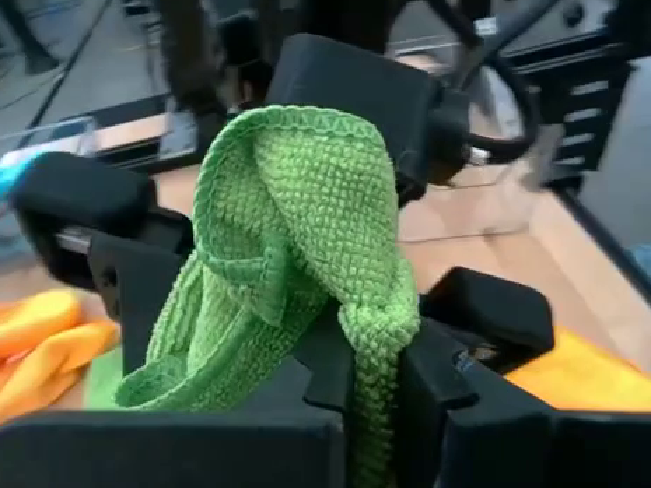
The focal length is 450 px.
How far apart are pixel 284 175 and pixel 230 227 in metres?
0.019

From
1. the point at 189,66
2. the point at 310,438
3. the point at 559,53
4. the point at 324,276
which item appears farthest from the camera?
the point at 559,53

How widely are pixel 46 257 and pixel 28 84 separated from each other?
4.044 metres

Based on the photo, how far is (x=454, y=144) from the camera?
0.429 ft

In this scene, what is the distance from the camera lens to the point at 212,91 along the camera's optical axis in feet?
1.886

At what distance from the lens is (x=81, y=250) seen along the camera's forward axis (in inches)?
6.39

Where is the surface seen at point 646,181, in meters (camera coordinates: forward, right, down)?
(1.475, 1.042, -0.205)

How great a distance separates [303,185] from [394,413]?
0.047 meters

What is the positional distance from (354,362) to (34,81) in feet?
13.747

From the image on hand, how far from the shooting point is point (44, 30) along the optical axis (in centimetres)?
412.8

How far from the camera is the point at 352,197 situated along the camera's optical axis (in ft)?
0.298

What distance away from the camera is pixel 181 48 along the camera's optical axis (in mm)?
523

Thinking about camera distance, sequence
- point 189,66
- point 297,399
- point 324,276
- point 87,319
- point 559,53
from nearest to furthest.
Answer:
point 297,399 < point 324,276 < point 87,319 < point 189,66 < point 559,53

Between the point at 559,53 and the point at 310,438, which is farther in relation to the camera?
the point at 559,53

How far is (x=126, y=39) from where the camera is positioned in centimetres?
366.4

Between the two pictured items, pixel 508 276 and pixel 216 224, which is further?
pixel 508 276

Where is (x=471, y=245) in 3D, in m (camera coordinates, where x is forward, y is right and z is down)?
(0.448, 0.143, 0.001)

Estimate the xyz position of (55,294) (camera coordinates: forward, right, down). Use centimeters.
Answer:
(43.3, -26.2, 4.9)

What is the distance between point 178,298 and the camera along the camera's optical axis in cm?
13.7

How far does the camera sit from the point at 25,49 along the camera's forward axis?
3.450m

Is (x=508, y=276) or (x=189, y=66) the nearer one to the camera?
(x=508, y=276)

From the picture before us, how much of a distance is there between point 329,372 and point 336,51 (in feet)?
0.305

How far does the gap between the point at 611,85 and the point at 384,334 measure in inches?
28.32
